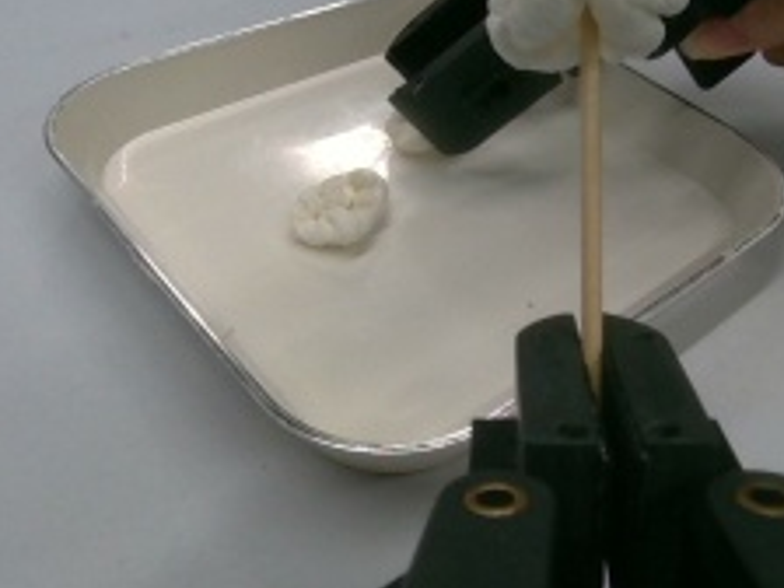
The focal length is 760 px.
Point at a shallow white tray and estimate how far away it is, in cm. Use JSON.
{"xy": [362, 334], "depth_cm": 17.2}
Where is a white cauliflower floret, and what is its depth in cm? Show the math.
Location: (337, 208)
Opposite edges: (291, 224), (386, 197)
Apparent size = √((386 - 291)² + (224 - 197)²) = 99 px
Physical size ≈ 2.4 cm
Distance = focal length × physical size / apparent size = 760 × 2.4 / 99 = 18.4 cm
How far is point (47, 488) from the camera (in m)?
0.14
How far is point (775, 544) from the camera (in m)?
0.06
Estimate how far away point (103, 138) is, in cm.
20.1
